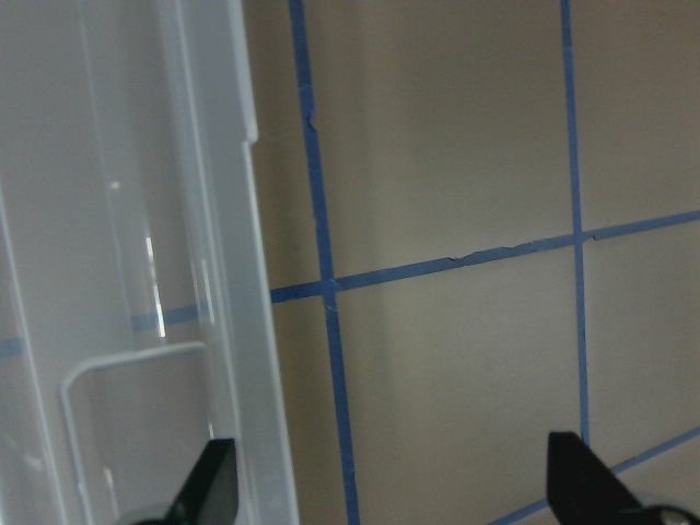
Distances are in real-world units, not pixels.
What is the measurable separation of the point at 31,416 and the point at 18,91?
0.594 feet

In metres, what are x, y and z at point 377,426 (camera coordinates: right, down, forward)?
(0.016, 0.126, 0.381)

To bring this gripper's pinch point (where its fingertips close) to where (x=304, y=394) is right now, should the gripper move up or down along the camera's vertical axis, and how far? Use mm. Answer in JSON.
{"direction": "down", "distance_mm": 35}

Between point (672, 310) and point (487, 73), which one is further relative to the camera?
point (672, 310)

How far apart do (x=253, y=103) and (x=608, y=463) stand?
1.517 ft

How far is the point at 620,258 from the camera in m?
0.469

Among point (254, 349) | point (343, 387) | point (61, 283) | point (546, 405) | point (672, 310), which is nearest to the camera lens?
point (61, 283)

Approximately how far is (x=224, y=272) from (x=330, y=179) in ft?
0.311

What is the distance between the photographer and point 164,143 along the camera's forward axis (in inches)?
11.91

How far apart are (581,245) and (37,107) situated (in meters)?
0.417

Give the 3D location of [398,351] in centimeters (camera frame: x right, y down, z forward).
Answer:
(3.2, 7.0, 38.2)

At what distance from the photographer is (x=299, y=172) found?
0.338m

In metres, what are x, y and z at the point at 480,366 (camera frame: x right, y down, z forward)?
(0.102, 0.089, 0.415)

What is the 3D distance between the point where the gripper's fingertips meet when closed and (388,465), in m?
0.250

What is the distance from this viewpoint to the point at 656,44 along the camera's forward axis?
46.1 centimetres

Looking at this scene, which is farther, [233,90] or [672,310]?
[672,310]

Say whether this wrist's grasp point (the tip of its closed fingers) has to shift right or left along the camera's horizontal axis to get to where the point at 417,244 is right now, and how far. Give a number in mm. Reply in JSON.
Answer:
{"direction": "right", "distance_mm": 35}

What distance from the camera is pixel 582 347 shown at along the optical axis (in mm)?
460

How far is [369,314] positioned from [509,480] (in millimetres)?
209

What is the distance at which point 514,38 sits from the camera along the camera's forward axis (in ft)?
1.301

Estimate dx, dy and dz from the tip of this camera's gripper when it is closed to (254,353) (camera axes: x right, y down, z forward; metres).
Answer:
(-0.079, 0.003, 0.178)

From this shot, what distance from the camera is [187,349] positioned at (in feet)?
1.048

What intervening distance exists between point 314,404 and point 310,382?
0.66 inches

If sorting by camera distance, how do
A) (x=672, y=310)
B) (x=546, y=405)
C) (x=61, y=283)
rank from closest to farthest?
1. (x=61, y=283)
2. (x=546, y=405)
3. (x=672, y=310)

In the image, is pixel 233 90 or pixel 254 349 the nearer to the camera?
pixel 233 90

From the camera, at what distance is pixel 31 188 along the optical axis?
10.91 inches

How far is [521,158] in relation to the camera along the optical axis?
1.348 feet
